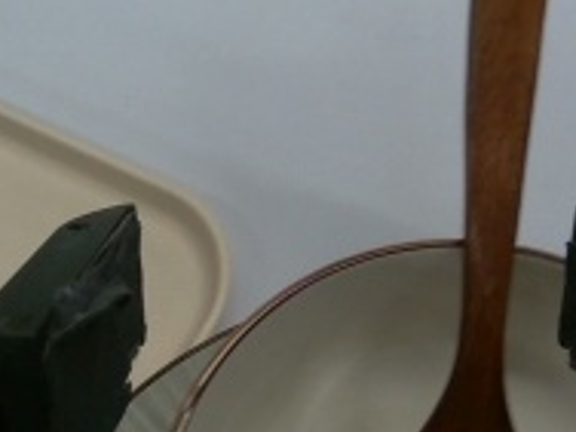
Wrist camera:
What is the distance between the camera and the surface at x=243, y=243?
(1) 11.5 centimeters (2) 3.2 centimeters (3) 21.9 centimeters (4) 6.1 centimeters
3
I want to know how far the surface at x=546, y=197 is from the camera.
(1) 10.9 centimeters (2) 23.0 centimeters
2
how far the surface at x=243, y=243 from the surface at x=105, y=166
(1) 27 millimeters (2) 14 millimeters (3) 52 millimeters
3
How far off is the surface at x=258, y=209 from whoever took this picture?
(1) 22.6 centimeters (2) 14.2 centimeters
1
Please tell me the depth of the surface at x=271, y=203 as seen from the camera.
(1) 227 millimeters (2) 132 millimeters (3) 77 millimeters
1
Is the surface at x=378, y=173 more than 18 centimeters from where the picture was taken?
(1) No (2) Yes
2
